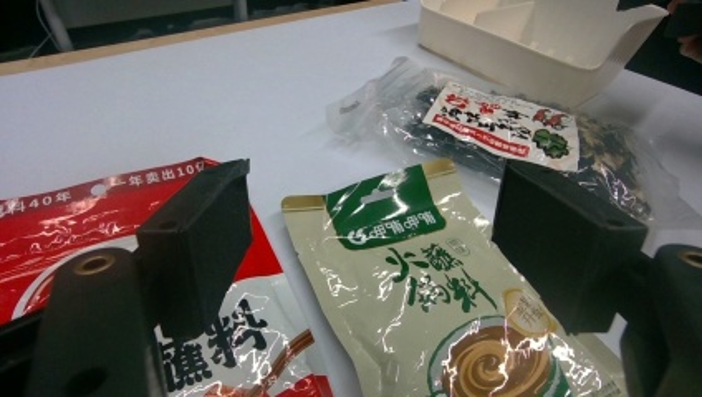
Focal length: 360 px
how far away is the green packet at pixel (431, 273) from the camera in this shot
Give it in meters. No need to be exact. 0.20 meters
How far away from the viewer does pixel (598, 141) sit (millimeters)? 296 millimeters
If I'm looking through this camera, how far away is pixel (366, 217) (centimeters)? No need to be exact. 23 centimeters
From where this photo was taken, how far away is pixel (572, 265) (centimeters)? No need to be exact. 8 centimeters
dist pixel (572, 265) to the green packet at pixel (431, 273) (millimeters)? 120 millimeters
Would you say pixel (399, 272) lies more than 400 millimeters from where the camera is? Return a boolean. false
